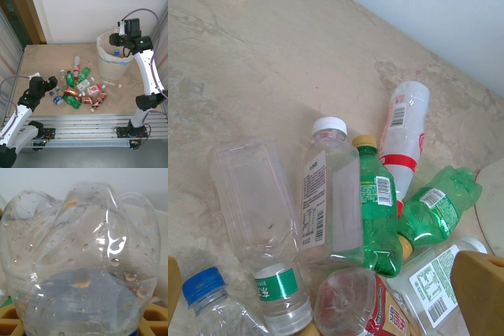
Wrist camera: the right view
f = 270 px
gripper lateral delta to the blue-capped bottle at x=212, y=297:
3.0 inches left
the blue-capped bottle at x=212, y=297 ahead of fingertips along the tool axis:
2.8 inches
